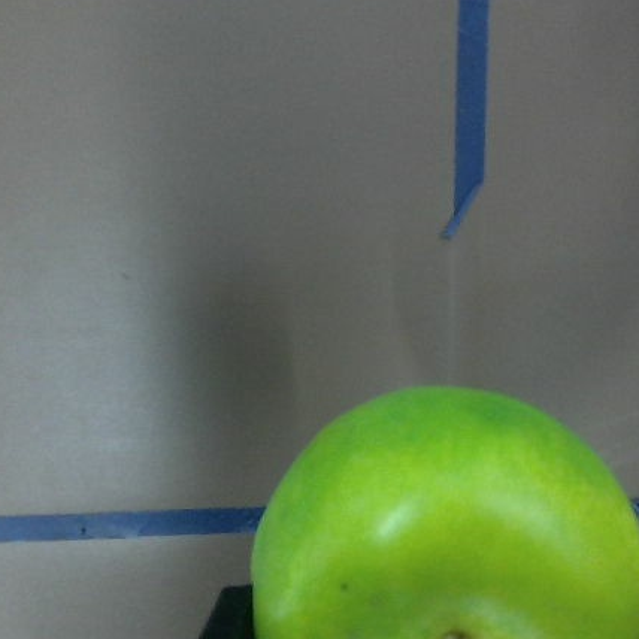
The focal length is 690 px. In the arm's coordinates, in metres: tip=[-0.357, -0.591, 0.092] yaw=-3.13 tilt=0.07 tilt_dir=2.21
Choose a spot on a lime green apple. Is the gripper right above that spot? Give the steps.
Lime green apple: pixel (450, 554)
Spot straight below the gripper: (445, 604)
Error right in the picture ~ -0.002 m
Error up in the picture ~ 0.025 m
Picture right, in the arm's axes = (cos(yaw), sin(yaw)) = (cos(-3.13), sin(-3.13)) = (-1.000, -0.012)
Picture up, in the arm's axes = (-sin(yaw), cos(yaw)) = (0.012, -1.000)
Move = error right * picture right + error up * picture up = -0.002 * (-1.000, -0.012) + 0.025 * (0.012, -1.000) = (0.002, -0.025) m
New position = tip + move = (-0.357, -0.591) + (0.002, -0.025) = (-0.355, -0.616) m
Length of the move = sqrt(0.002**2 + (-0.025)**2) = 0.025 m
Lined up (within 0.02 m)? 0.025 >= 0.02, so no
